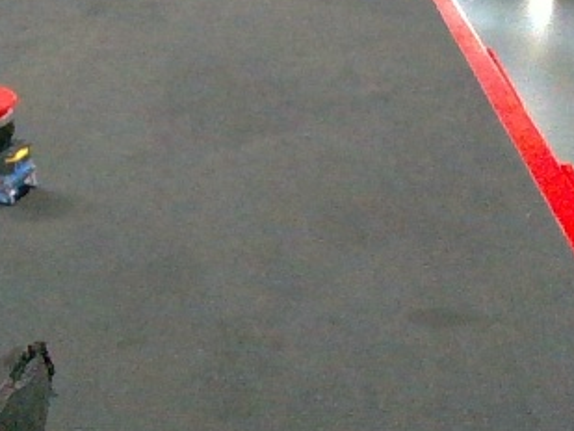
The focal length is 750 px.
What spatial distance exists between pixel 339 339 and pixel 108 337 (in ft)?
0.427

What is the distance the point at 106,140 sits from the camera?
63.2cm

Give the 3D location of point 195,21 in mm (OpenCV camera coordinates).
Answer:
(-113, -240, 914)

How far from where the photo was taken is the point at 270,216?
1.763 feet

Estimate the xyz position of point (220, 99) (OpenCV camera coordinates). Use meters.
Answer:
(-0.065, -0.112, 0.716)

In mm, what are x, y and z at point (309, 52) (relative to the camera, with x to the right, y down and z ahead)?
(24, -181, 826)

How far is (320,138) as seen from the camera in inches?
25.54

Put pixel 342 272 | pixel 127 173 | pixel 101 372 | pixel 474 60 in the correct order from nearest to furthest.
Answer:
pixel 101 372, pixel 342 272, pixel 127 173, pixel 474 60

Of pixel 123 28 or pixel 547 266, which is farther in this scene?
pixel 123 28

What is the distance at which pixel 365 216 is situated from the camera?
0.542 metres

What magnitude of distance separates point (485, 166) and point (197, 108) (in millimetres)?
267

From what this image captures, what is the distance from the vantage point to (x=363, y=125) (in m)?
0.674

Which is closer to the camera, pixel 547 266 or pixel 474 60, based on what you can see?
pixel 547 266

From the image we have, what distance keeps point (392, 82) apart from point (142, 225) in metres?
0.352

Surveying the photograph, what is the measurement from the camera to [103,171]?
23.01 inches

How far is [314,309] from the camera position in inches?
17.64

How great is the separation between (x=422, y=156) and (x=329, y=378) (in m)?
0.278

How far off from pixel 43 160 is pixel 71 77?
7.41 inches

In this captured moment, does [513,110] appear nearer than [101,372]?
No

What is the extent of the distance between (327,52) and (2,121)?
16.40 inches

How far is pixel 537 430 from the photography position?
37.6 cm

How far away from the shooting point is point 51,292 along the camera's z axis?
17.91 inches

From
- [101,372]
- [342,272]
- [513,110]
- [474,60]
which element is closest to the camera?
[101,372]
